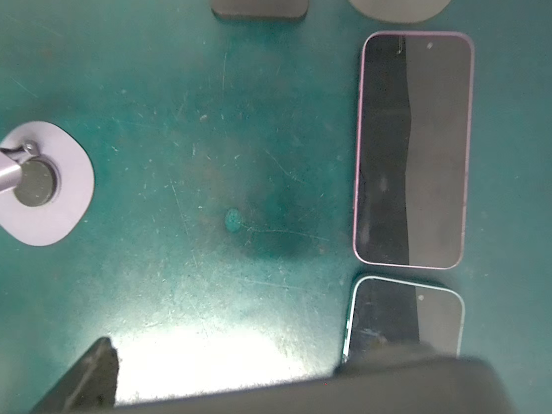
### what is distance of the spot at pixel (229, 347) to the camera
0.250 metres

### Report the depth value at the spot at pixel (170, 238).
0.241 metres

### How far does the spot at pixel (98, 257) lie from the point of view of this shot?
0.238 metres

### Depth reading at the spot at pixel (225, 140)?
0.239 metres

